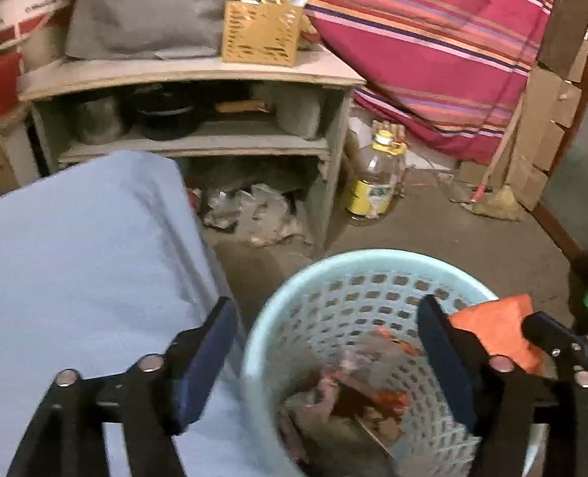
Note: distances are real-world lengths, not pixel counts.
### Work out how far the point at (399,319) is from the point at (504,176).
approx. 133.1 cm

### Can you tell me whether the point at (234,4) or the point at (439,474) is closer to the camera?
the point at (439,474)

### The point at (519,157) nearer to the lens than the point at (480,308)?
no

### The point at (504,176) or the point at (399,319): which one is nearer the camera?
the point at (399,319)

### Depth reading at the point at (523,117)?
approx. 108.8 cm

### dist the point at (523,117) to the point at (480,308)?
approx. 141.7 cm

